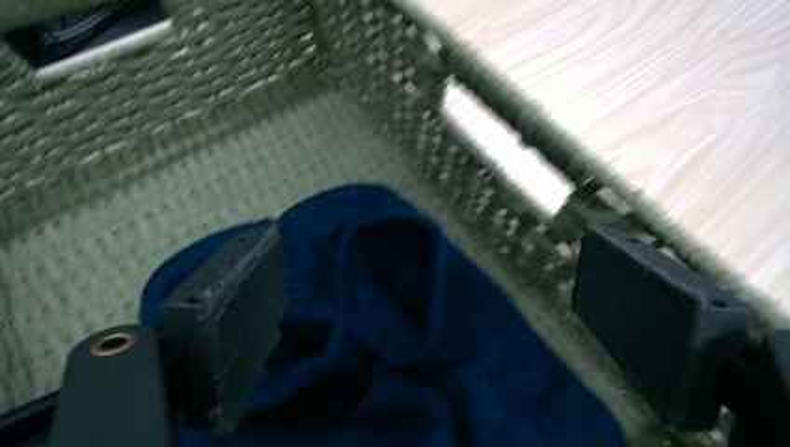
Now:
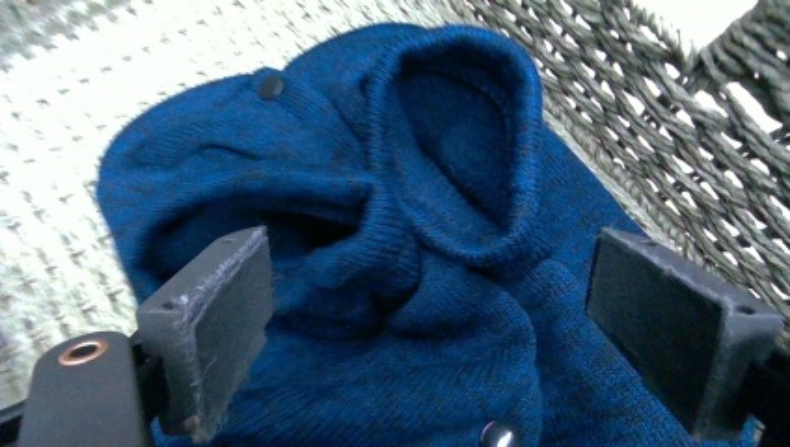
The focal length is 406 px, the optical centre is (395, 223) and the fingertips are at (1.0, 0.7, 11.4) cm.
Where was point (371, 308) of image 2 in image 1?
[338, 402]
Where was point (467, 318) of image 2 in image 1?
[404, 410]
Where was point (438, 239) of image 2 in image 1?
[381, 351]
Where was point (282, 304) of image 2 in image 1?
[272, 402]
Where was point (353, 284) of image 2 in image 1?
[321, 386]
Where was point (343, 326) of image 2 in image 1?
[315, 418]
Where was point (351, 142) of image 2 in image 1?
[325, 279]
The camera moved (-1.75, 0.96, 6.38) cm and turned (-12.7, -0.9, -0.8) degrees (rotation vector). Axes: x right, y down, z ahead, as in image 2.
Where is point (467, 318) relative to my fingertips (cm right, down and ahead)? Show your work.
In image 1: (404, 410)
Lens distortion: small
With the camera's turn undone = (404, 410) rotated by (12.7, 0.9, 0.8) degrees = (408, 310)
Shift in x = 408 - 467 = -59 px
Pixels from centre = 408 - 395 = 13 px
Depth = (focal length · move right - pixels from centre · move ahead) / shift = (406 · (-1.75) - 13 · 6.38) / (-59) = (-710.5 - 82.94) / (-59) = -793.44 / (-59) = 13.4 cm
Right of the camera = (x - centre x) · depth / focal length = (467 - 395) · 13.4 / 406 = 2.4 cm
Down from the camera = (y - centre y) · depth / focal length = (318 - 223) · 13.4 / 406 = 3.1 cm
Offset = (right, down, depth) - fingertips = (2.4, 3.1, 13.4) - (1.0, 0.7, 11.4) = (1.4, 2.4, 2.0) cm
Between the fingers? no
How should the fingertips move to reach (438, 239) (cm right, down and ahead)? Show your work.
In image 1: (381, 351)
Lens distortion: small
With the camera's turn undone = (381, 351) rotated by (12.7, 0.9, 0.8) degrees = (387, 257)
Shift in x = 387 - 438 = -51 px
Pixels from centre = 387 - 395 = -8 px
Depth = (focal length · move right - pixels from centre · move ahead) / shift = (406 · (-1.75) - (-8) · 6.38) / (-51) = (-710.5 - (-51.04)) / (-51) = -659.46 / (-51) = 12.9 cm
Right of the camera = (x - centre x) · depth / focal length = (438 - 395) · 12.9 / 406 = 1.4 cm
Down from the camera = (y - centre y) · depth / focal length = (239 - 223) · 12.9 / 406 = 0.5 cm
Offset = (right, down, depth) - fingertips = (1.4, 0.5, 12.9) - (1.0, 0.7, 11.4) = (0.4, -0.2, 1.5) cm
Between the fingers? no
